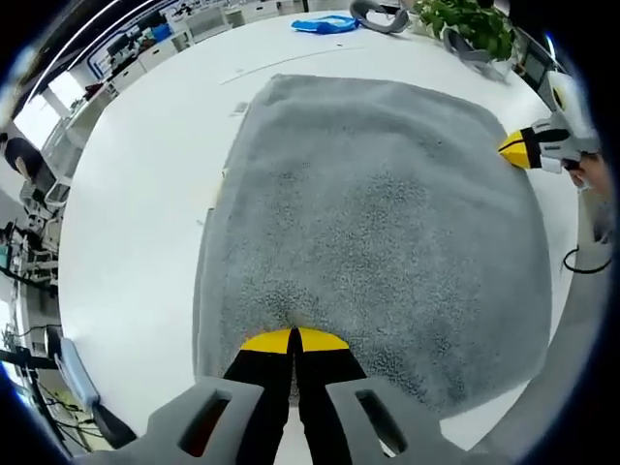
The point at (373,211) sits 137 mm from the camera.
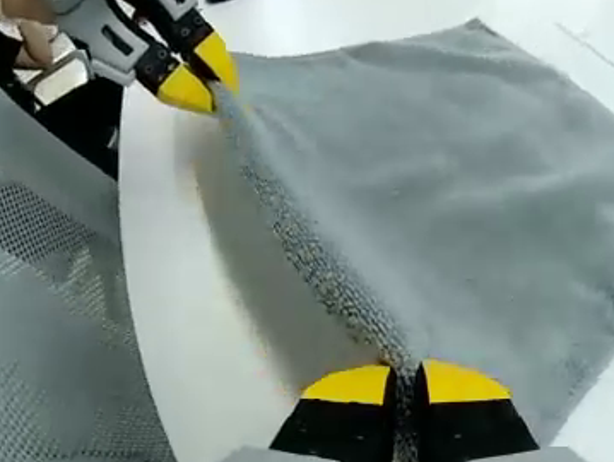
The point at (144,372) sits 191 mm from the camera.
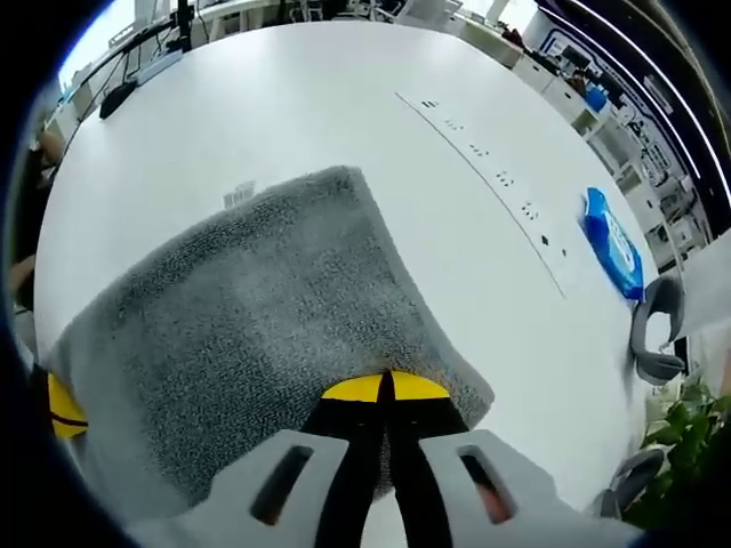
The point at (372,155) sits 179 mm from the camera.
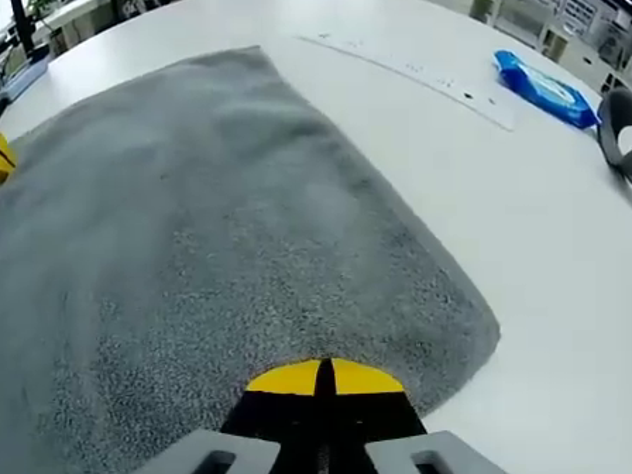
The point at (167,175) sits 168 mm from the camera.
